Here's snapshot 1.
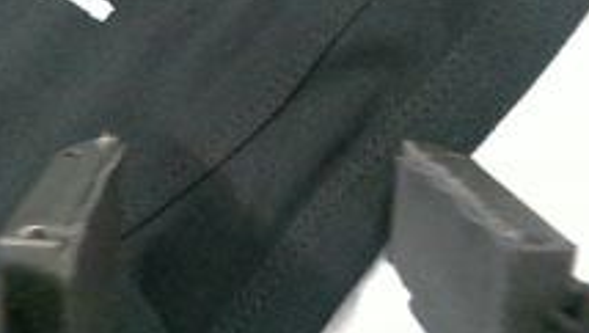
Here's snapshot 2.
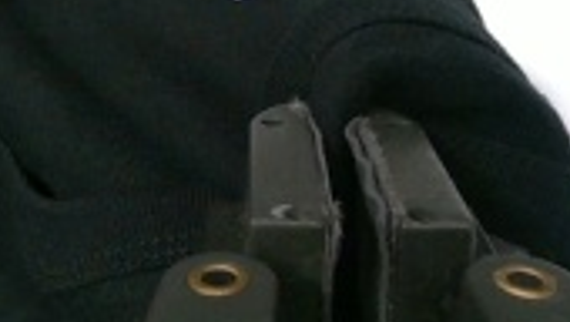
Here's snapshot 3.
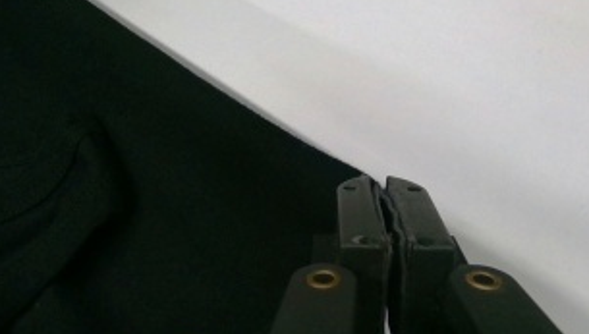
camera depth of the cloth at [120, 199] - 0.220m.
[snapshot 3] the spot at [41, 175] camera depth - 0.238m.
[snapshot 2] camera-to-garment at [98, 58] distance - 0.165m.
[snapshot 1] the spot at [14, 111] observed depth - 0.115m.
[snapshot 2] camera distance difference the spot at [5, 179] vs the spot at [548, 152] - 0.052m.
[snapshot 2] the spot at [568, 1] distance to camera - 0.222m.
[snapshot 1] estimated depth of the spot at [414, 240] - 0.087m.
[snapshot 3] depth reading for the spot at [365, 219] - 0.087m.
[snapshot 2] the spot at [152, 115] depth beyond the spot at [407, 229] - 0.071m.
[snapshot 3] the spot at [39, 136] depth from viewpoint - 0.254m.
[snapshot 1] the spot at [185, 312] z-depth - 0.090m.
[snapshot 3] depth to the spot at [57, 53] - 0.284m.
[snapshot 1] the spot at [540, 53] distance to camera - 0.103m.
